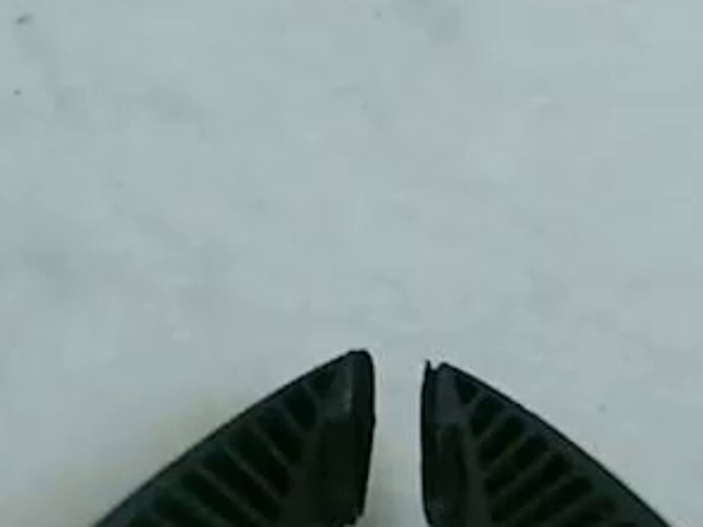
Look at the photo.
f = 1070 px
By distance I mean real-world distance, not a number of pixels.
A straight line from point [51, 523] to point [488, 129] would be 9.0 cm long.
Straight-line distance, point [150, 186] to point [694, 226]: 8.8 cm.
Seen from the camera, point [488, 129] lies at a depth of 17.6 cm.
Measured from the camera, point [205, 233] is 17.0 cm away.
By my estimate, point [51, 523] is 15.7 cm from the camera.
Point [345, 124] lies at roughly 17.6 cm from the camera.
